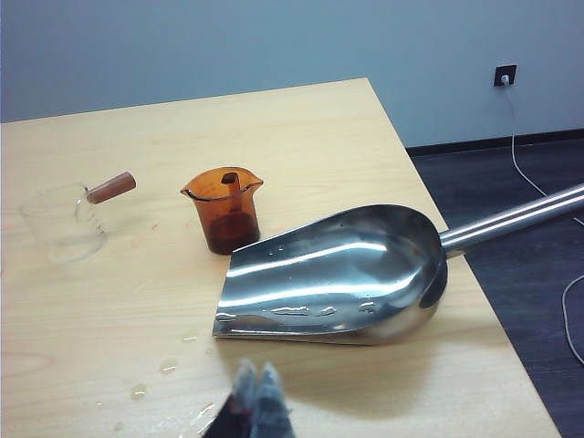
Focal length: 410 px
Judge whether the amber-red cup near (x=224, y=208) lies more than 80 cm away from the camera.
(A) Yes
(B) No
(B) No
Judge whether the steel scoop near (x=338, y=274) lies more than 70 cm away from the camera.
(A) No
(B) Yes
(A) No
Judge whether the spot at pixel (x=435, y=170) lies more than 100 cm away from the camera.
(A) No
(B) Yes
(B) Yes
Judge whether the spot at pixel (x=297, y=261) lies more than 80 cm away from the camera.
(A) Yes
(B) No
(B) No
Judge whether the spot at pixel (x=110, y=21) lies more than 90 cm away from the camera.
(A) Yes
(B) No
(A) Yes
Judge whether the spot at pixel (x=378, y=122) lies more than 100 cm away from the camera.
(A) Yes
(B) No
(B) No
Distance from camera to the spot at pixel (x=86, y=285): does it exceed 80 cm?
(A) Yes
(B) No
(B) No
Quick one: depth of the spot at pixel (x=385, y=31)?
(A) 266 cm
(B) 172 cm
(B) 172 cm
